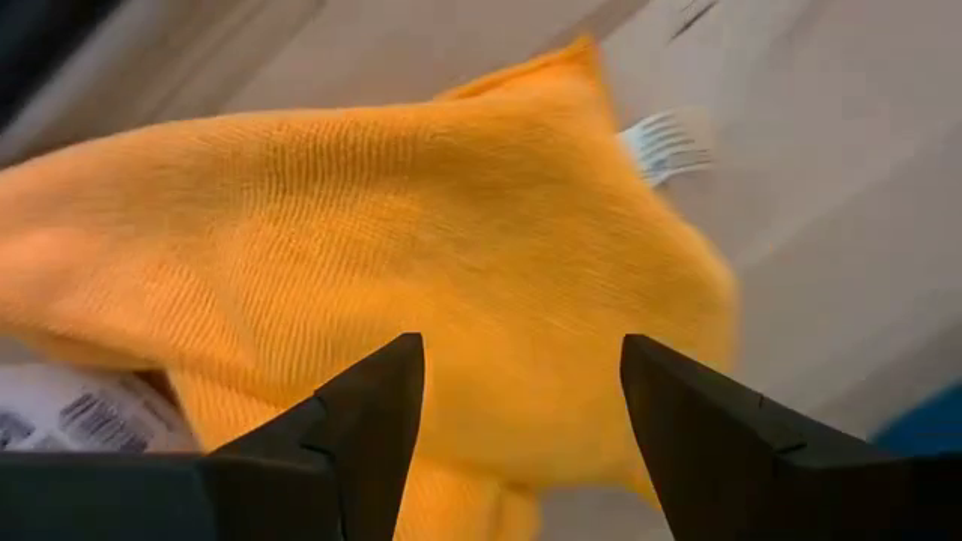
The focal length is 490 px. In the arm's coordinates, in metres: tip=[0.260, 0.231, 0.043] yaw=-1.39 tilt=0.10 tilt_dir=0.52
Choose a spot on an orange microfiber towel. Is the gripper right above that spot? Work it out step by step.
Orange microfiber towel: at (451, 257)
Where the gripper would land: (521, 297)
Offset right in the picture ≈ -0.022 m
Offset up in the picture ≈ 0.013 m
Picture right, in the arm's axes = (cos(yaw), sin(yaw)) = (cos(-1.39), sin(-1.39)) = (0.180, -0.984)
Picture up, in the arm's axes = (-sin(yaw), cos(yaw)) = (0.984, 0.180)
Move = offset right × picture right + offset up × picture up = -0.022 × (0.180, -0.984) + 0.013 × (0.984, 0.180) = (0.009, 0.024) m
Goal = tip + move = (0.260, 0.231) + (0.009, 0.024) = (0.269, 0.255) m
Length of the move = √(0.009² + 0.024²) = 0.026 m
Lined up (within 0.02 m)? 0.026 ≥ 0.02, so no
